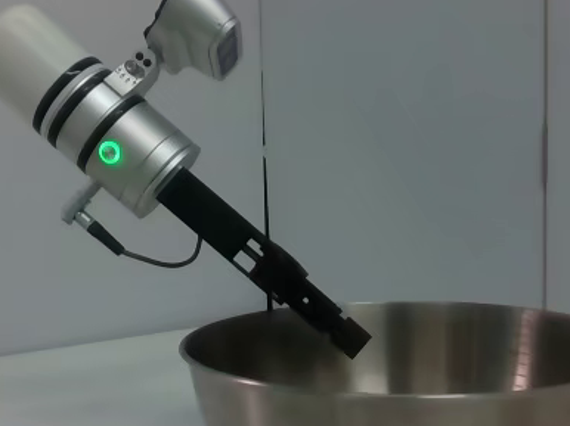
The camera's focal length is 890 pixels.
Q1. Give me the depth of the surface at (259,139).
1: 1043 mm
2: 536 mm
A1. 1

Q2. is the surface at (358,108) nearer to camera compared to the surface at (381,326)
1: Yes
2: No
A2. 2

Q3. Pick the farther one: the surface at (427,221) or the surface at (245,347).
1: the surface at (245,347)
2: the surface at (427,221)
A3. 2

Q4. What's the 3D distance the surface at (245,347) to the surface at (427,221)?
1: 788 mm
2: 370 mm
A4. 2

